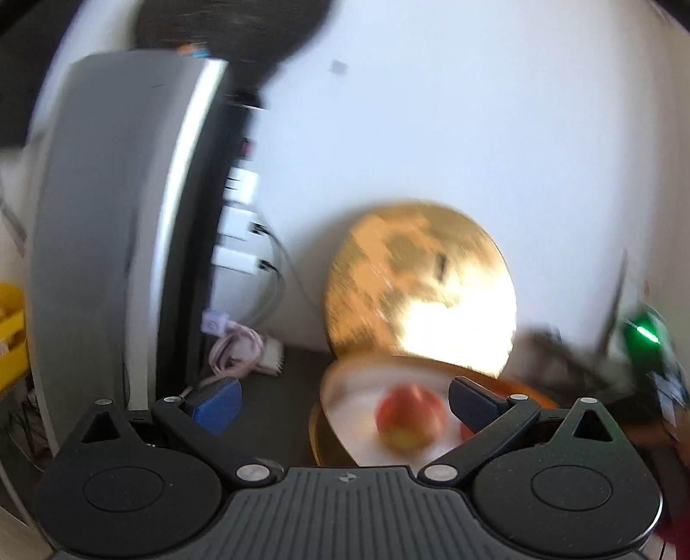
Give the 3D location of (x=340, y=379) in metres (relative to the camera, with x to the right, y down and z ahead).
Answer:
(-0.012, 0.097, 0.390)

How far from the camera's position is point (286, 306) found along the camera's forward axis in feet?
1.914

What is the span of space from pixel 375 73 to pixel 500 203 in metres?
0.369

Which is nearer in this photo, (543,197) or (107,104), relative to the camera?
(107,104)

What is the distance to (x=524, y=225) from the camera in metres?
0.632

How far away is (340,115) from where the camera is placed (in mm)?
505

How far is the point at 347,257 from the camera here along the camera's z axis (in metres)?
0.497

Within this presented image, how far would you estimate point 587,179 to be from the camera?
634mm

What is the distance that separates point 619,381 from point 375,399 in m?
0.531

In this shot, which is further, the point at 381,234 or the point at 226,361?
the point at 381,234

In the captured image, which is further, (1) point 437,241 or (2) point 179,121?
(1) point 437,241

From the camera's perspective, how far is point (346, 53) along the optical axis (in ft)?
1.532

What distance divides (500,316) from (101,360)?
2.159ft

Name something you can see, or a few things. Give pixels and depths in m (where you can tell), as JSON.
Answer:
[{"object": "gold box", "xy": [318, 427], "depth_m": 0.271}, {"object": "white wall", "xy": [431, 129], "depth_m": 0.540}, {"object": "grey monitor", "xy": [108, 241], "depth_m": 0.295}, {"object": "pink cable", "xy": [235, 349]}]

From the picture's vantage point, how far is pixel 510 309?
1.867 ft

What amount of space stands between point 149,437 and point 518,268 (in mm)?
739

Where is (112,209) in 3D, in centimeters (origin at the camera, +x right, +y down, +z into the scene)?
(-27.5, -10.7, 28.7)

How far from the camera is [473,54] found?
0.501 metres
